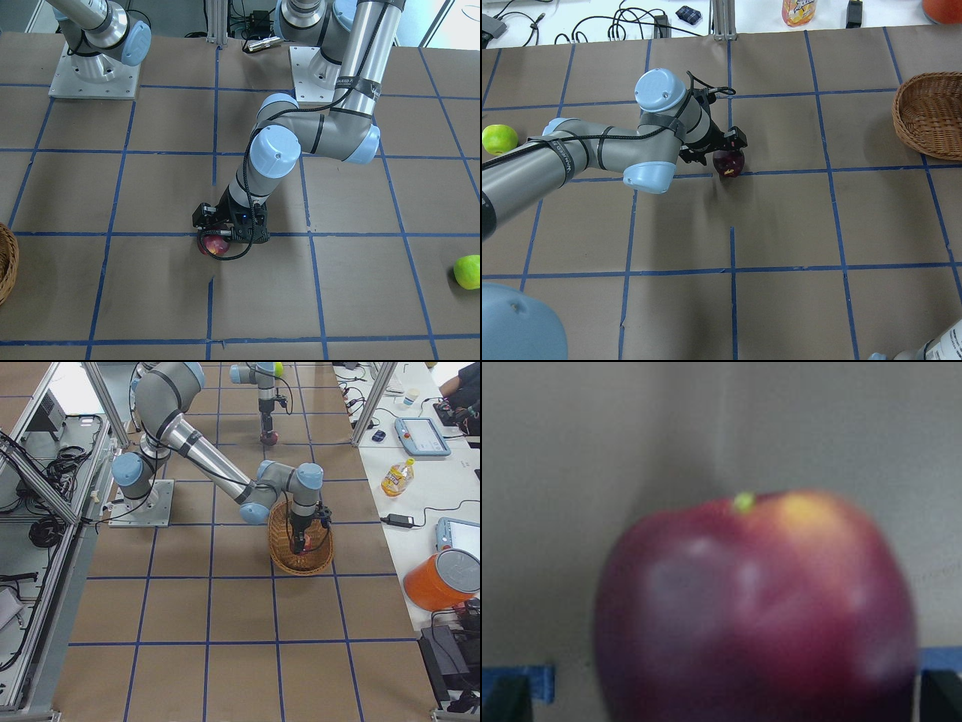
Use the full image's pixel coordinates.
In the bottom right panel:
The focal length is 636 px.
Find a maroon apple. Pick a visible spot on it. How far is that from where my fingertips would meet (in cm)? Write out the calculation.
Where the fingertips would meet: pixel (721, 686), depth ≈ 16.0 cm
Maroon apple: pixel (758, 640), depth ≈ 15.4 cm
Ahead = object depth - fingertip depth = 15.4 - 16.0 = -0.6 cm
Right of the fingertips ≈ 0.8 cm
Down from the fingertips ≈ -1.3 cm
Total distance = sqrt(ahead^2 + right^2 + down^2) = sqrt((-0.6)^2 + 0.8^2 + (-1.3)^2) = 1.6 cm
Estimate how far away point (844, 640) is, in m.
0.156
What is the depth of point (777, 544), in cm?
16.3
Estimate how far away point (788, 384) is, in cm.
19.3
